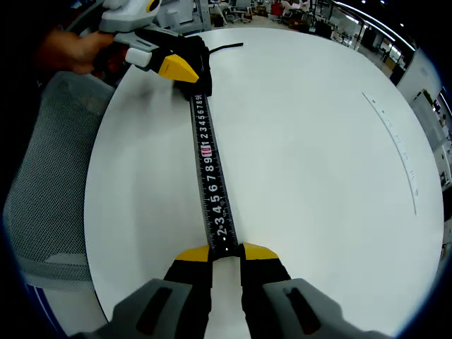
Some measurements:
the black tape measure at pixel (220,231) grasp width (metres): 0.022
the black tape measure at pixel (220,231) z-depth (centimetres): 11.2
